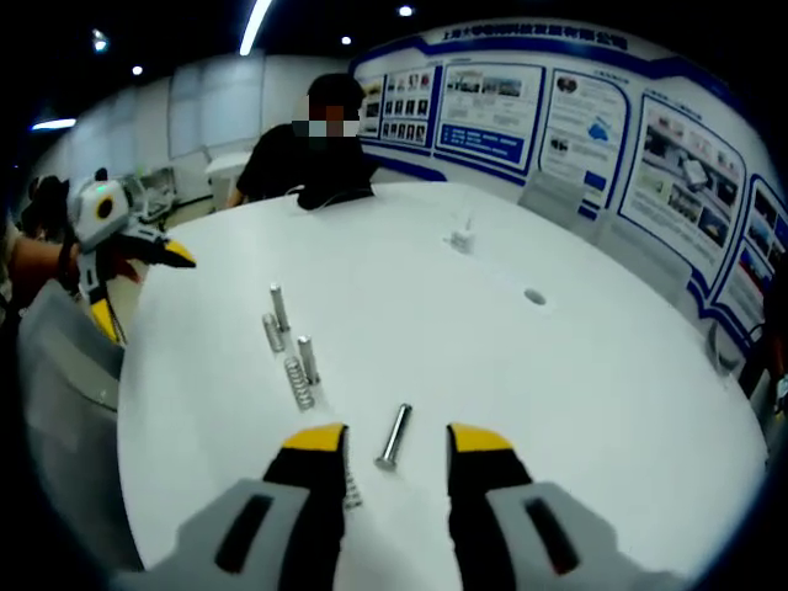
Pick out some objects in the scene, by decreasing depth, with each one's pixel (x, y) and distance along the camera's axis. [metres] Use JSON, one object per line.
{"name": "blue white poster", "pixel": [371, 110], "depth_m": 3.135}
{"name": "blue white poster", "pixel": [406, 106], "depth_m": 2.564}
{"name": "blue white poster", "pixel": [488, 111], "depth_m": 1.800}
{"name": "gray chair", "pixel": [558, 201], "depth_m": 1.462}
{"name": "white plastic object", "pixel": [462, 240], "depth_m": 0.451}
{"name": "metal pin", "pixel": [283, 325], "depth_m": 0.268}
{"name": "metal pin", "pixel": [275, 339], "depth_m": 0.254}
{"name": "metal spring", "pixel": [299, 385], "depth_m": 0.217}
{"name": "metal pin", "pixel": [304, 342], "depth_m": 0.191}
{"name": "metal pin", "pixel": [387, 461], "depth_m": 0.163}
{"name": "metal spring", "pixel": [352, 500], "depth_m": 0.146}

